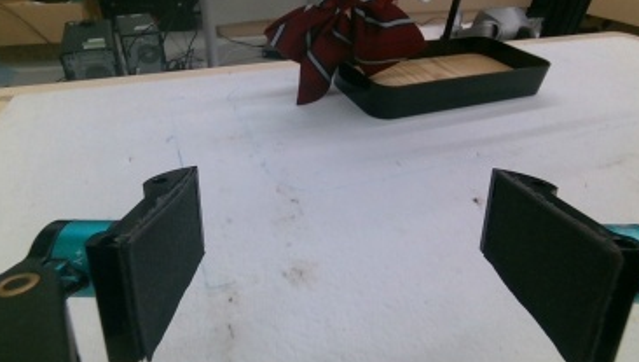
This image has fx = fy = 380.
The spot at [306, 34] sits twelve inches from the camera.
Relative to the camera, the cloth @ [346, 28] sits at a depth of twelve inches.
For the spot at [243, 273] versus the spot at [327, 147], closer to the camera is the spot at [243, 273].
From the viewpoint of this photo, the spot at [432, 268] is eight inches away.
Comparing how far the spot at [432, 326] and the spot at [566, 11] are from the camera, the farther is the spot at [566, 11].
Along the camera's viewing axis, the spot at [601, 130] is thirteen inches out.
